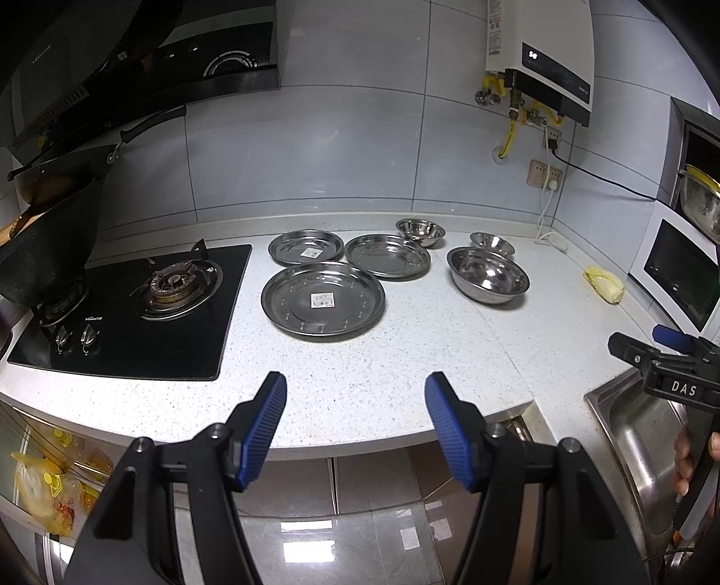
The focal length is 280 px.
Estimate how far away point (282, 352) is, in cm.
38.7
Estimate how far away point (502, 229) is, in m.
0.811
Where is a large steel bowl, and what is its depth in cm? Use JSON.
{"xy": [487, 275], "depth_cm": 57.2}
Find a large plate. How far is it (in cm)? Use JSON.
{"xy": [323, 299], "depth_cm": 48.5}
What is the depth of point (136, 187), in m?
0.533
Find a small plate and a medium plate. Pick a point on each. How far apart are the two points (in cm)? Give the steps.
Small plate: at (306, 246), depth ≈ 63.9 cm
Medium plate: at (388, 255), depth ≈ 62.7 cm
Difference across the image ≈ 19.2 cm
Depth difference = 63.9 − 62.7 = 1.2 cm
Distance = √(difference across the image² + depth difference²) = √(19.2² + 1.2²) = 19.2 cm
